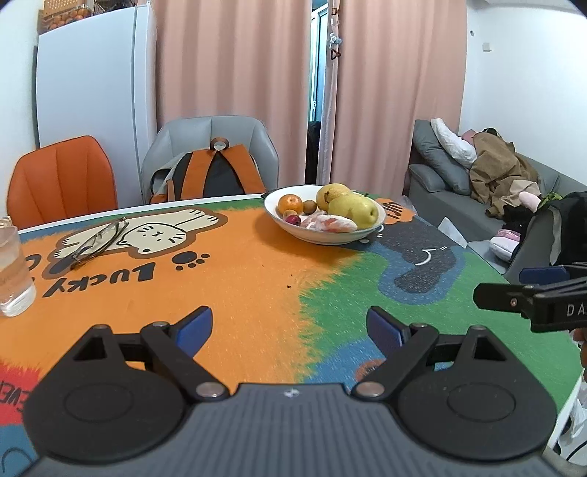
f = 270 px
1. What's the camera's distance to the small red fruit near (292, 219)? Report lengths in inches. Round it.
Approximately 16 in
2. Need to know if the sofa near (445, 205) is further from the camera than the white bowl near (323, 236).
Yes
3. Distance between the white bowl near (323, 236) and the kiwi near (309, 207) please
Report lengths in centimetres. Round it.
Approximately 12 cm
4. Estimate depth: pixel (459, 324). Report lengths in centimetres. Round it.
Approximately 27 cm
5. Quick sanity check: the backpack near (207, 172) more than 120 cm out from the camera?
No
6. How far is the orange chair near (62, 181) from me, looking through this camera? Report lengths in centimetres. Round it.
Approximately 76 cm
